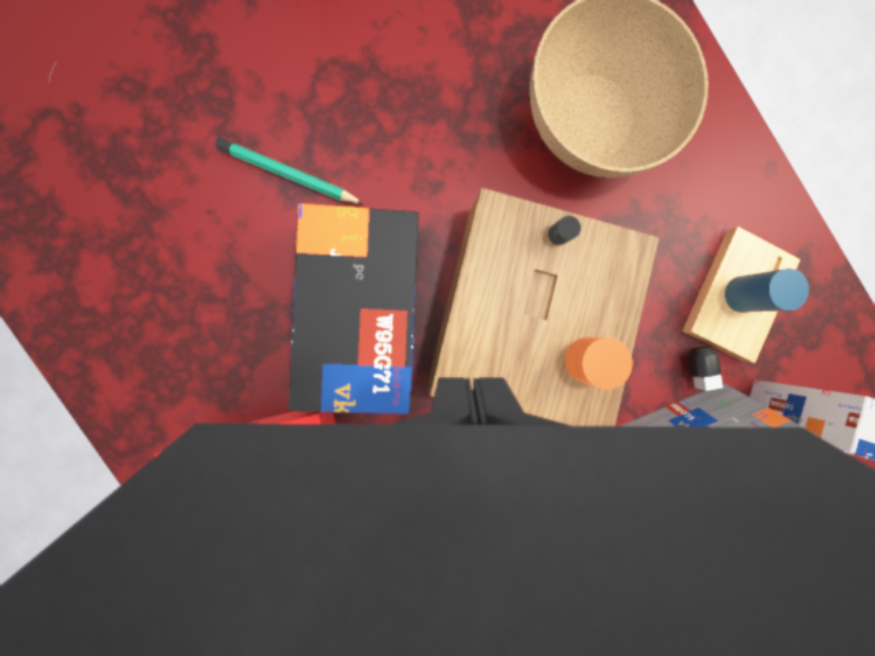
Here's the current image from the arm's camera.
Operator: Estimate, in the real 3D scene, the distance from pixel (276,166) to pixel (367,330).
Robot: 14.6 cm
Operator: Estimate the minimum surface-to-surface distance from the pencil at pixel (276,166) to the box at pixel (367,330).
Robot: 1.7 cm
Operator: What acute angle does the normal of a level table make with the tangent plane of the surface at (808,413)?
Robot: 0°
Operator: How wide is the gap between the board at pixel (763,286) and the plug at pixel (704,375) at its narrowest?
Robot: 0.5 cm
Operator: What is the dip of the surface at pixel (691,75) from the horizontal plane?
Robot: 80°
